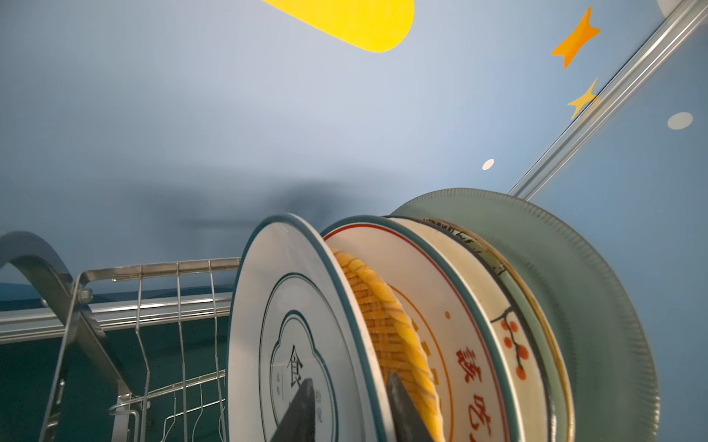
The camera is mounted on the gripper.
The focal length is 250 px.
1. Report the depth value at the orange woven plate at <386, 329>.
11.7cm
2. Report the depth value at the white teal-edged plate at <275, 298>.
16.2cm
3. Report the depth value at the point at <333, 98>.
28.6cm
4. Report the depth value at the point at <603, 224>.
47.9cm
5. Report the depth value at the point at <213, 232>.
37.2cm
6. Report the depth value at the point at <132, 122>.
24.0cm
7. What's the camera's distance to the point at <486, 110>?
38.2cm
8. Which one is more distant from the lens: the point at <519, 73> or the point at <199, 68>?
the point at <519, 73>
